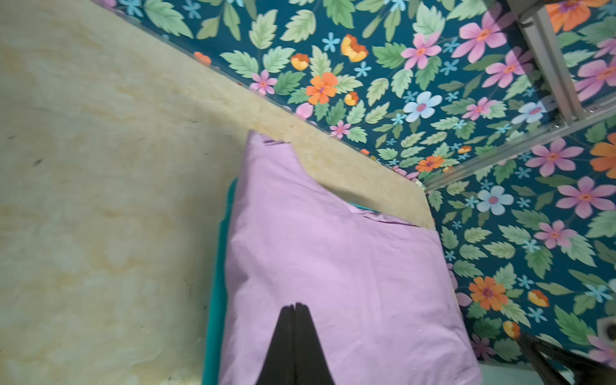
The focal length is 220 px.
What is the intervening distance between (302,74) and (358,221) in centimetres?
35.2

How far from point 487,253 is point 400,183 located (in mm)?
333

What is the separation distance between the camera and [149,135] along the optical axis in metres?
0.306

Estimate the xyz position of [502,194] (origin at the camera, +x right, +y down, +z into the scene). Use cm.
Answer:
(63.3, 0.6, 67.1)

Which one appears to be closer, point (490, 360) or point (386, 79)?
point (386, 79)

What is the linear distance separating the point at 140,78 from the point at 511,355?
1.048 metres

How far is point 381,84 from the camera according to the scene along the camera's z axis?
51.2 cm

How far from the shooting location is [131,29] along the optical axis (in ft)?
1.166

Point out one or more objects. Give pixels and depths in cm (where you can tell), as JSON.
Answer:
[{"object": "teal strip", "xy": [216, 300]}, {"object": "lilac pants", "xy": [333, 267], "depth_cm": 23.9}]

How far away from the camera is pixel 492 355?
616mm

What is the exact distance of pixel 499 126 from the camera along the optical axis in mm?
624

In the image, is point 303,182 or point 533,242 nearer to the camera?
point 303,182

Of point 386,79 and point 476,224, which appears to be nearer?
point 386,79

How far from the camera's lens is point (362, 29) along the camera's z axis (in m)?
0.414

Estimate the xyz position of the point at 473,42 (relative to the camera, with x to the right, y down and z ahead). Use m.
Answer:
(0.353, -0.286, 0.438)

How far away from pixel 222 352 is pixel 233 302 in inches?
1.26

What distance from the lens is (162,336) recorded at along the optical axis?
0.776 ft

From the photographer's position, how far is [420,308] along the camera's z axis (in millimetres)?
298
